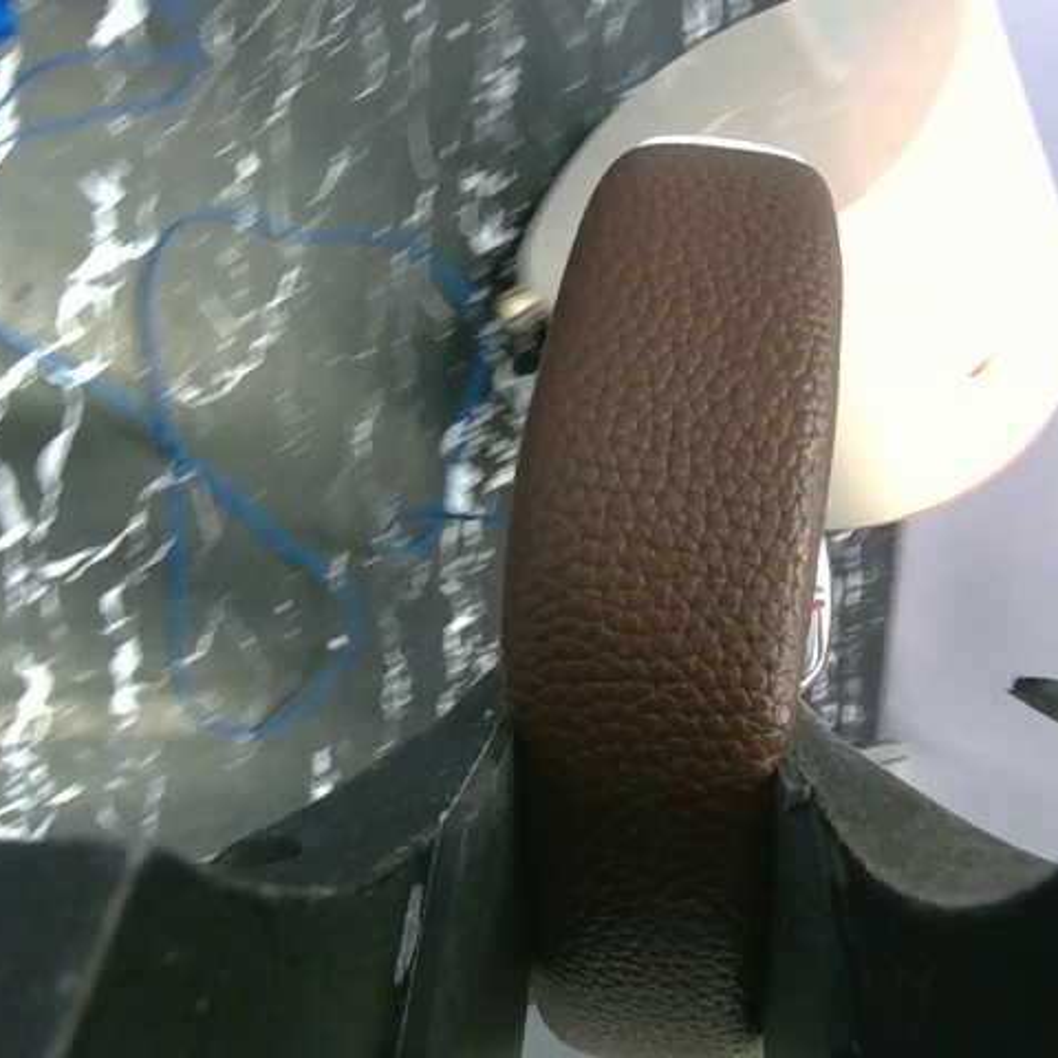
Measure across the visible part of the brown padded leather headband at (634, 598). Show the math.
Actual span ≈ 3.3 cm
Endpoints: (504, 584), (805, 617)
Span in the image = √((805 − 504)² + (617 − 584)²) = 303 px
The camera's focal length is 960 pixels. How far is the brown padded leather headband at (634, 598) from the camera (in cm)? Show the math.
Depth = focal length × actual span / span in the image = 960 × 3.3 / 303 = 10.5 cm
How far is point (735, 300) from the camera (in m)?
0.106
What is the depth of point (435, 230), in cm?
48.3
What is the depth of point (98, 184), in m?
0.364
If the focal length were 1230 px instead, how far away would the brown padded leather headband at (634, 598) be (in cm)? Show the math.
Depth = focal length × actual span / span in the image = 1230 × 3.3 / 303 = 13.4 cm
